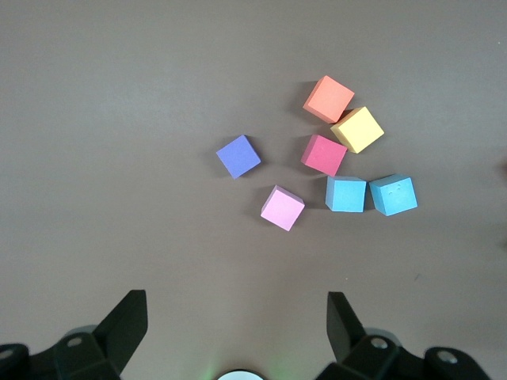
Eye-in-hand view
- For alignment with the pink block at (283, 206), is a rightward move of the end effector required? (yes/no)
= Yes.
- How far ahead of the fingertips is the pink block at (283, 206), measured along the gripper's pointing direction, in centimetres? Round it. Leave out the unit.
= 42
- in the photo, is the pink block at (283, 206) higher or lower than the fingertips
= Higher.
